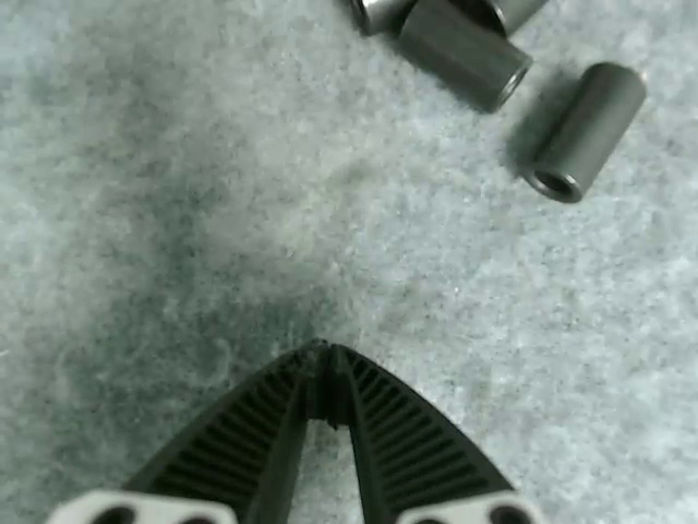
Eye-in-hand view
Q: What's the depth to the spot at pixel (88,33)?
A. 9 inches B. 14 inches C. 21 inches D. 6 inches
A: D. 6 inches
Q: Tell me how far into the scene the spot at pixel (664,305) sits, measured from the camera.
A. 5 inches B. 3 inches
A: A. 5 inches
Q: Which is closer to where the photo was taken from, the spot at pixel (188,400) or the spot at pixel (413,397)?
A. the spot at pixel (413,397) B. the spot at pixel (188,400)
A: A. the spot at pixel (413,397)
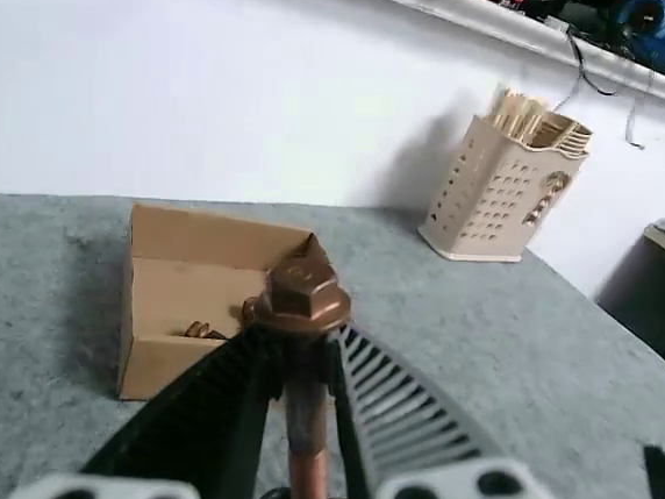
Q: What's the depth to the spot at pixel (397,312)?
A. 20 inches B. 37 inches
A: A. 20 inches
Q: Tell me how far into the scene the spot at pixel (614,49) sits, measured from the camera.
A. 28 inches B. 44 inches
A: A. 28 inches
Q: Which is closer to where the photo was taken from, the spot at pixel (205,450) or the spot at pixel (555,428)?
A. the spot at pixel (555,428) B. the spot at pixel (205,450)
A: B. the spot at pixel (205,450)
